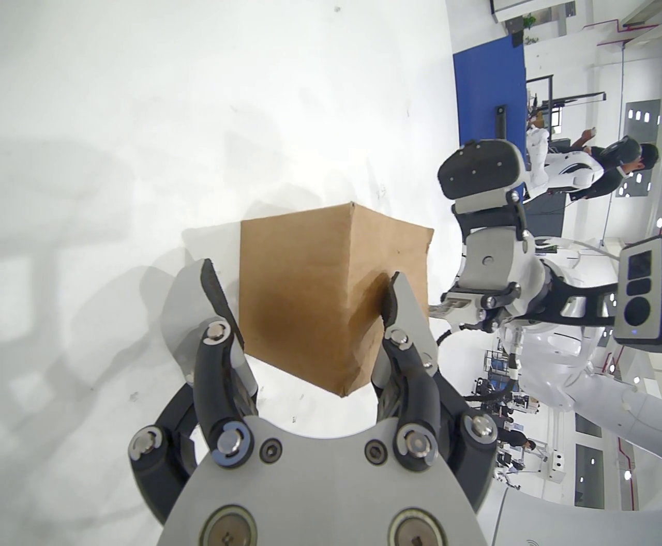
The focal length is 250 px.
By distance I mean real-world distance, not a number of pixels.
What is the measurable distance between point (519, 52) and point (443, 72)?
209 millimetres

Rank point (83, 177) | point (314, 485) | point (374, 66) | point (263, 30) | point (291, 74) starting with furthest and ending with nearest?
1. point (374, 66)
2. point (291, 74)
3. point (263, 30)
4. point (83, 177)
5. point (314, 485)

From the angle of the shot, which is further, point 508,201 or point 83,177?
point 508,201

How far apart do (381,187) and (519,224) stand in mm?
141

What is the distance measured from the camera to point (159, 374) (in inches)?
4.68

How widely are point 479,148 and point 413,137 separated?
7.64 inches

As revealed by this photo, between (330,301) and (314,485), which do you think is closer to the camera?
(314,485)

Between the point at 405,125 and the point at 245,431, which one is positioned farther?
the point at 405,125

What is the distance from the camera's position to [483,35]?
3.570 meters

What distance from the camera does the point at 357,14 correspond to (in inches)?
8.50

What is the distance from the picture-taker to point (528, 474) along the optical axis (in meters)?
4.840

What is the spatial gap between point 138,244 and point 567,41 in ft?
25.295

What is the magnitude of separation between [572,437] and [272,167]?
296.20 inches

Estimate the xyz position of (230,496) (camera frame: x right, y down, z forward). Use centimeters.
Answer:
(-2.0, 4.6, 5.0)

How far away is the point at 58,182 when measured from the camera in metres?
0.085

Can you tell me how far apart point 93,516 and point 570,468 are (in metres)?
7.695

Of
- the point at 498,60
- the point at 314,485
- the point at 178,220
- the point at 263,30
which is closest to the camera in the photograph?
the point at 314,485

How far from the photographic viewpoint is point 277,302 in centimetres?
12.7

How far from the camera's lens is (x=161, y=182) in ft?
0.368

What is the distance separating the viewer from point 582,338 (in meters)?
0.247

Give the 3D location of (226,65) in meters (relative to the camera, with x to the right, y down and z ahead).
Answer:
(-0.053, -0.117, 0.129)

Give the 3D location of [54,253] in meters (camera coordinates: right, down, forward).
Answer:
(-0.100, -0.010, 0.086)

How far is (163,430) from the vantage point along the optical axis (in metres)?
0.071
